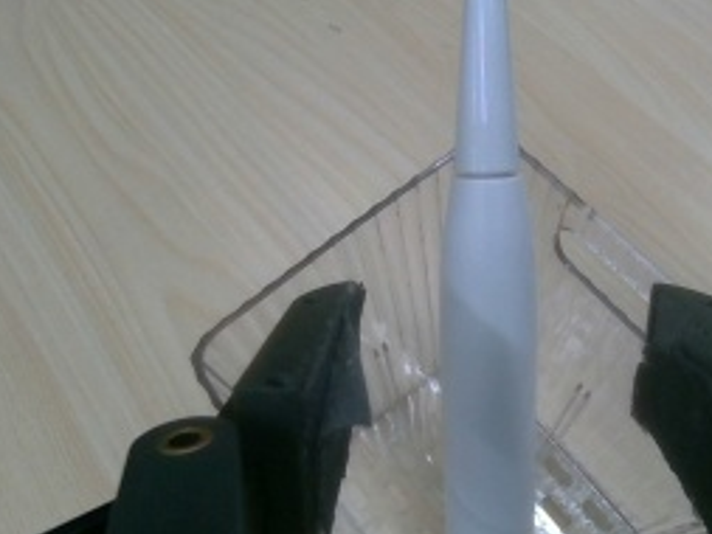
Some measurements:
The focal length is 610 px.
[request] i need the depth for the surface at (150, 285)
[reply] It's roughly 275 millimetres from the lens.
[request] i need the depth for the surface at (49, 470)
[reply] It's roughly 240 millimetres from the lens.
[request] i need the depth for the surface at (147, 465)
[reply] It's roughly 65 millimetres from the lens.
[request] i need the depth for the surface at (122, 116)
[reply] It's roughly 327 millimetres from the lens.
